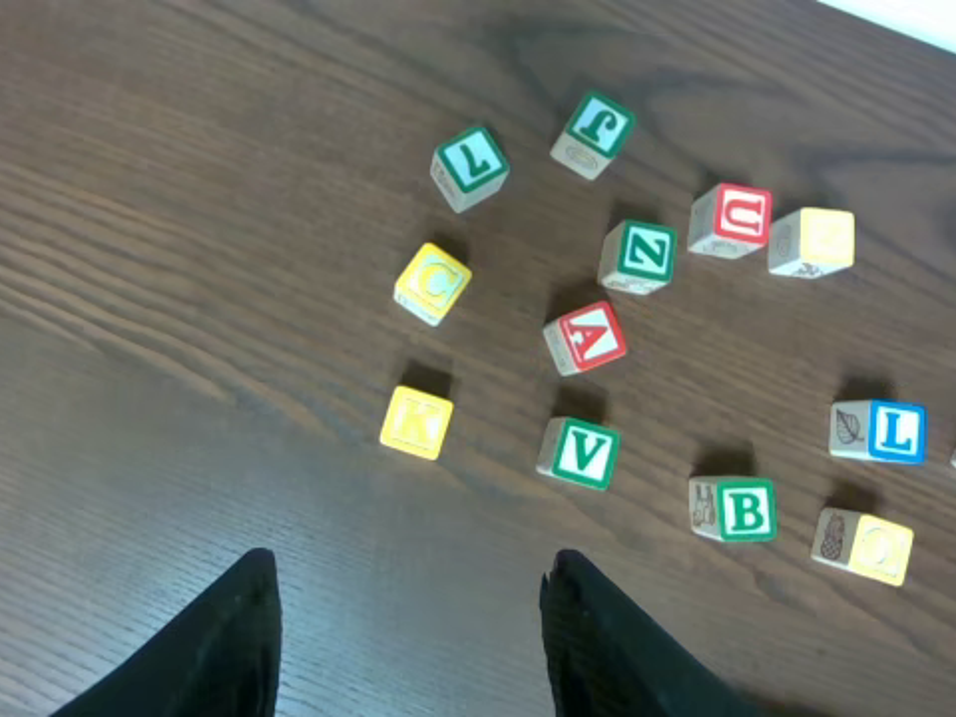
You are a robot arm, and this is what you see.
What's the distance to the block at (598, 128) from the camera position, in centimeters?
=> I'd estimate 34.4 cm.
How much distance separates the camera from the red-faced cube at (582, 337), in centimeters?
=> Estimated at 33.1 cm.
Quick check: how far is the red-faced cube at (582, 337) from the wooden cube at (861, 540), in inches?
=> Roughly 6.9 in in a straight line.
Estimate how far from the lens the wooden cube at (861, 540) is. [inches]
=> Looks like 12.9 in.
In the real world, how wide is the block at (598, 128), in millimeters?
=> Around 30 mm across.
